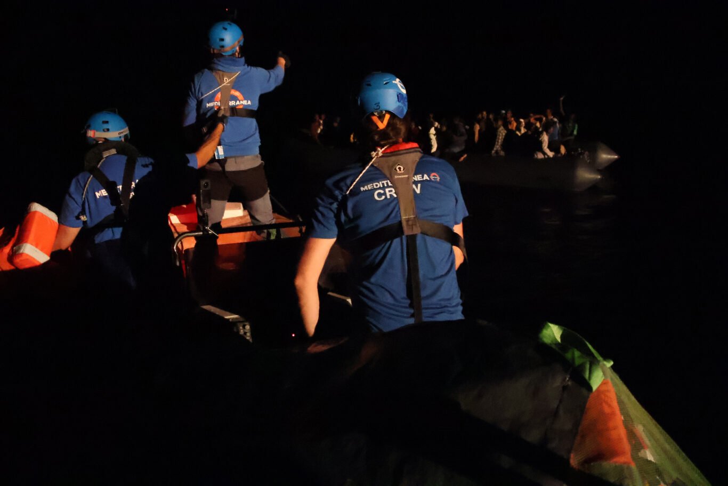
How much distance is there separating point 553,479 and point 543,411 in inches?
7.4

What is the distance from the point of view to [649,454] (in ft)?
6.66

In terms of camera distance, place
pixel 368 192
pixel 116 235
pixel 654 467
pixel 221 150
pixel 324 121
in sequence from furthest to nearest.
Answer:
pixel 324 121
pixel 221 150
pixel 116 235
pixel 368 192
pixel 654 467

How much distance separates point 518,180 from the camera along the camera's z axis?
16516mm

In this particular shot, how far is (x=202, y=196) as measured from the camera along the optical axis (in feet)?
17.3

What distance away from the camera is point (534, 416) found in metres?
1.95

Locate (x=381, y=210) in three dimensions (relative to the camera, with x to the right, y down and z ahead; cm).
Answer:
(8, -14, 297)

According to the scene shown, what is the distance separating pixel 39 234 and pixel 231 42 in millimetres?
2334

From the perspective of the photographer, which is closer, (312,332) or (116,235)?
(312,332)

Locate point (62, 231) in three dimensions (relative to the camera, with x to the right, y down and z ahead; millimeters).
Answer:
(-2276, -89, 5191)

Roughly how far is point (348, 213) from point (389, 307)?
46 cm

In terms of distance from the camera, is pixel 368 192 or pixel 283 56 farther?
pixel 283 56

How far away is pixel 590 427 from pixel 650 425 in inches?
18.6

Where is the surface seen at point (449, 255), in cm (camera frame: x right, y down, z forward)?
(39, 6, 316)

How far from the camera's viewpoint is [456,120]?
19.6 m

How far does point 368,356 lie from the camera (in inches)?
88.1

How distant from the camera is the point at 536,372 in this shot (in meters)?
2.01

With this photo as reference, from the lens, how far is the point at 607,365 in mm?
2111

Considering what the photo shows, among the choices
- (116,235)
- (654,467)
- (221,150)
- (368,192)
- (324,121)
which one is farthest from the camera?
(324,121)

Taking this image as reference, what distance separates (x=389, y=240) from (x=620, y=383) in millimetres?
1163

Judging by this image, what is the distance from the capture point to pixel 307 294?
3.15 metres

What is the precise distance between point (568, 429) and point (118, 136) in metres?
4.45

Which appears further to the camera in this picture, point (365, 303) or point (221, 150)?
point (221, 150)
